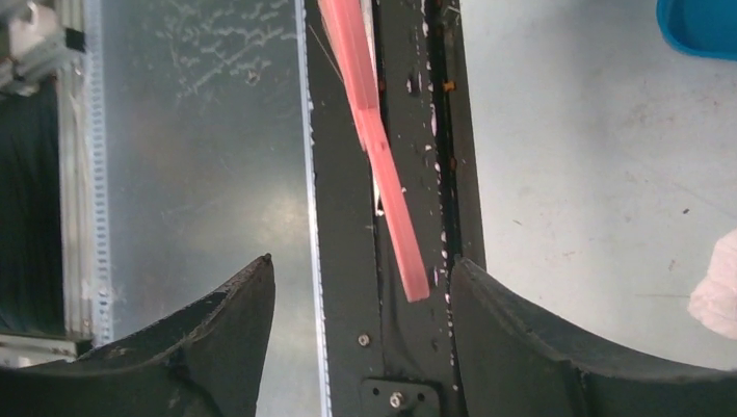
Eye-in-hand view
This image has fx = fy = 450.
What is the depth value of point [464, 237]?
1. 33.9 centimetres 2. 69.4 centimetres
1. 33.9 centimetres

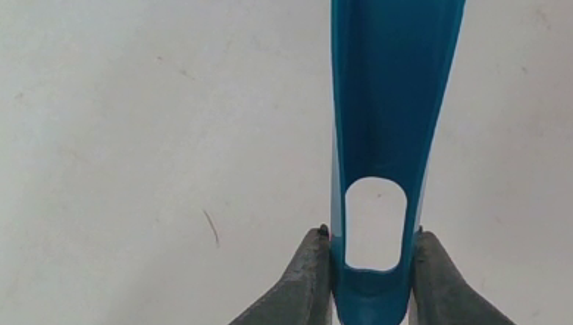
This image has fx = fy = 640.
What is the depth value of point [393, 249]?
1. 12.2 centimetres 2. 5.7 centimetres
1. 12.2 centimetres

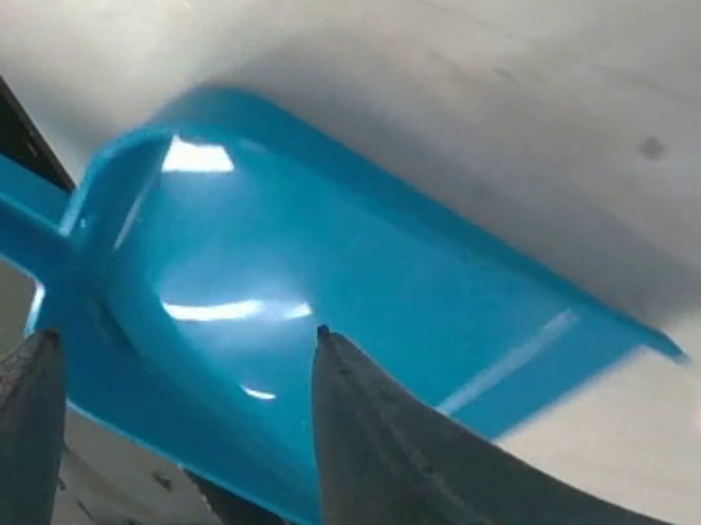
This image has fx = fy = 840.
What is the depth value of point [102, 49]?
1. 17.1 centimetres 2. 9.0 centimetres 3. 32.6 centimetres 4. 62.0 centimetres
1. 17.1 centimetres

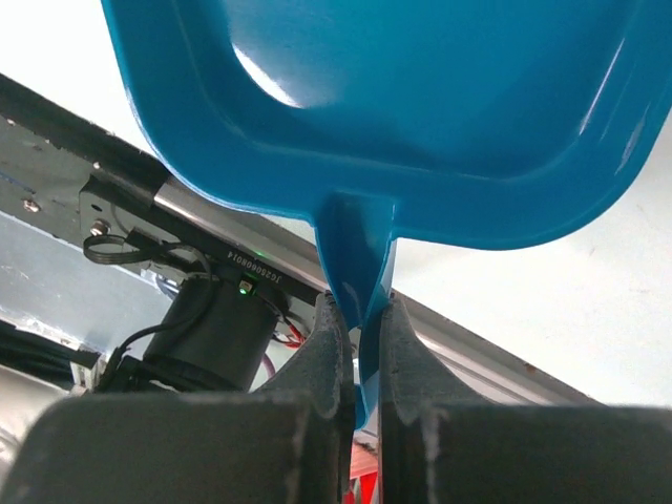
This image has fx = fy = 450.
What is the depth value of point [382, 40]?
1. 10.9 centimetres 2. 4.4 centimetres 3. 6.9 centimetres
1. 10.9 centimetres

